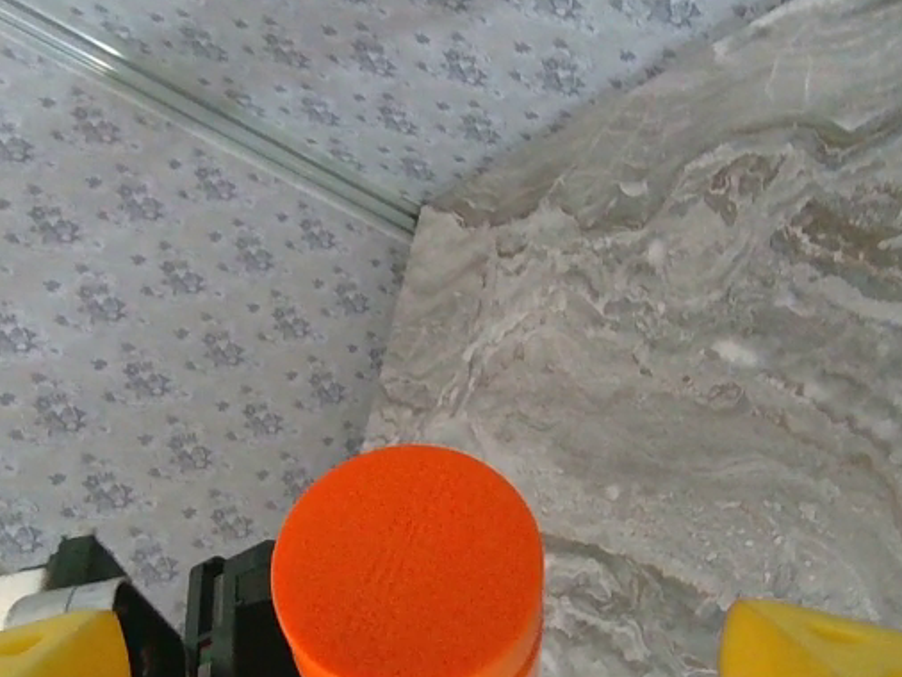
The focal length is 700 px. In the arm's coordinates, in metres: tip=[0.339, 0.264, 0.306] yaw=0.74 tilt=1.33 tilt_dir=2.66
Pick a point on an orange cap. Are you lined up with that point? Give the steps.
Orange cap: pixel (407, 563)
Going straight down, the gripper lands: right of the picture
Gap right in the picture ~ -0.019 m
Gap up in the picture ~ 0.021 m
Picture right, in the arm's axes = (cos(yaw), sin(yaw)) = (cos(0.74), sin(0.74)) = (0.738, 0.674)
Picture up, in the arm's axes = (-sin(yaw), cos(yaw)) = (-0.674, 0.738)
Move = gap right * picture right + gap up * picture up = -0.019 * (0.738, 0.674) + 0.021 * (-0.674, 0.738) = (-0.028, 0.003) m
Target = tip + move = (0.339, 0.264) + (-0.028, 0.003) = (0.311, 0.267) m
Distance to move = sqrt((-0.028)**2 + 0.003**2) = 0.028 m
Lined up (within 0.02 m)? 0.028 >= 0.02, so no
